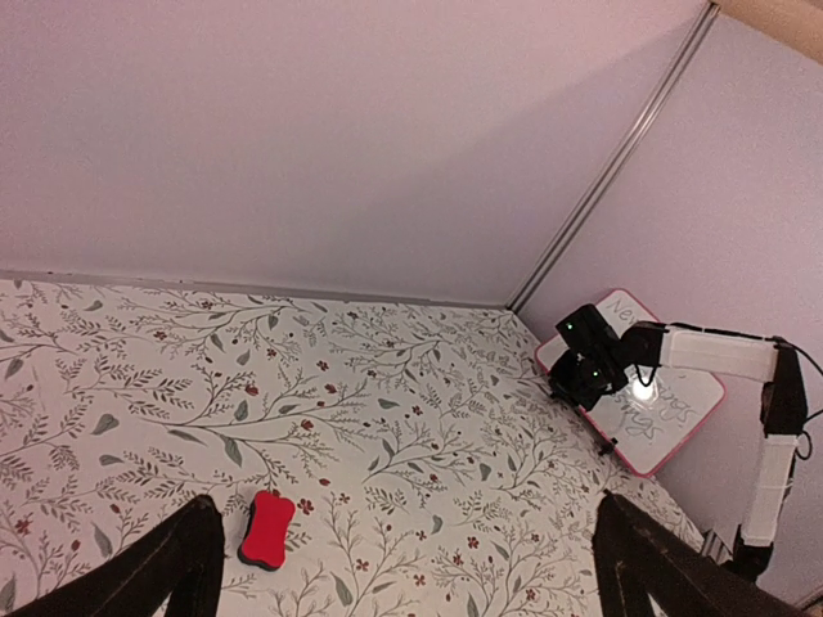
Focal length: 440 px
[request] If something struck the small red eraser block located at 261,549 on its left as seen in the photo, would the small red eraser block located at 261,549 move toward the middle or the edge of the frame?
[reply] The middle.
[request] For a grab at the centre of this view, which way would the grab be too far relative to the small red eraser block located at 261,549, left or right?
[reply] Right.
